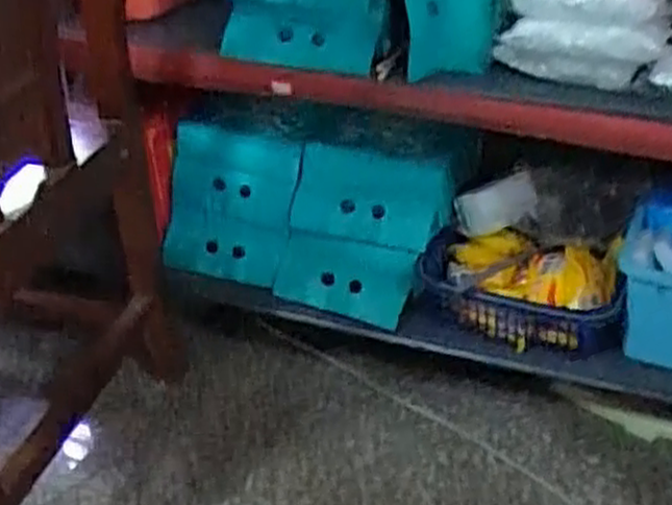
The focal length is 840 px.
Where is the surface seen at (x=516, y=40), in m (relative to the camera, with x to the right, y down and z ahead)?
(0.261, -0.307, 1.204)

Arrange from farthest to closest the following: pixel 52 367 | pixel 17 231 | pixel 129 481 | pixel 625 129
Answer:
pixel 52 367 → pixel 17 231 → pixel 129 481 → pixel 625 129

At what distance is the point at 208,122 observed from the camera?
139.5cm

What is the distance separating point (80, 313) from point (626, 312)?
858mm

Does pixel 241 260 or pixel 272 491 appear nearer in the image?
pixel 272 491

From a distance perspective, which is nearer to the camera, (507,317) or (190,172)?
(507,317)

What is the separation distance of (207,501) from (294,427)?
19.8 cm

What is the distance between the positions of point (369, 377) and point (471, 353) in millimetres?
235

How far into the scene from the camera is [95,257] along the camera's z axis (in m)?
1.317

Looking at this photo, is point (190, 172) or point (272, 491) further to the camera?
point (190, 172)

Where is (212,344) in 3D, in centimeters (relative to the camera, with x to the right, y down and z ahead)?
(-21.9, 16.3, 148.1)

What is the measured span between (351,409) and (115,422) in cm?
36.5

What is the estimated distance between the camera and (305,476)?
115.4 centimetres

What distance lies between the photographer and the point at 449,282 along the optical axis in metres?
1.252

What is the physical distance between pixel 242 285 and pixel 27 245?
33.7 centimetres

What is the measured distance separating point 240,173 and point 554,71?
51.4cm

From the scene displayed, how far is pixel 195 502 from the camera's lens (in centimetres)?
112.3

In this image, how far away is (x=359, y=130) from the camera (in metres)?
1.238

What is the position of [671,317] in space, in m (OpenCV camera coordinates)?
(0.454, 0.088, 1.119)

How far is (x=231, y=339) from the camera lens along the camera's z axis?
145.9cm

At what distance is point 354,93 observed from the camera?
116.0 centimetres

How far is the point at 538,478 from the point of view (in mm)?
1159

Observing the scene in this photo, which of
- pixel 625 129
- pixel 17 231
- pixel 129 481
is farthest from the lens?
pixel 17 231
